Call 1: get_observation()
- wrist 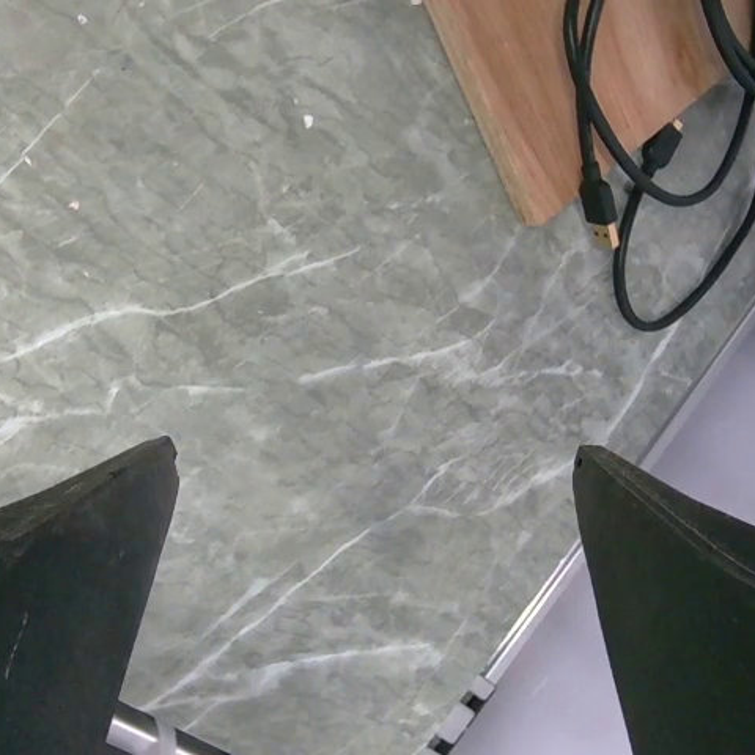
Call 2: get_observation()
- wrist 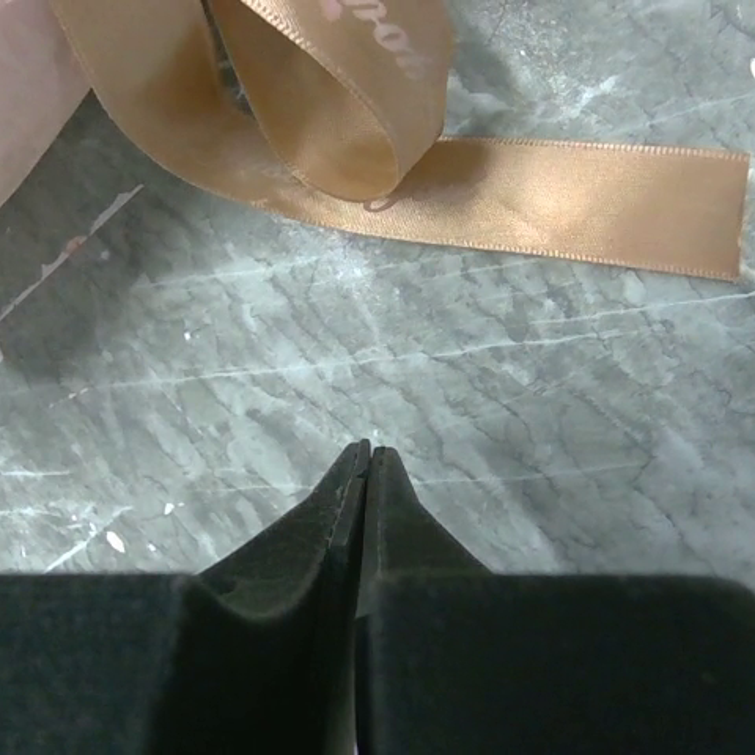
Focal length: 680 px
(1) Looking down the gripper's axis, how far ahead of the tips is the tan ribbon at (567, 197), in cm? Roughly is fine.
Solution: Approx. 5 cm
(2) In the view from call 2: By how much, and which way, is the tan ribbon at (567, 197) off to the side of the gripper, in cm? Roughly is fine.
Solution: 4 cm right
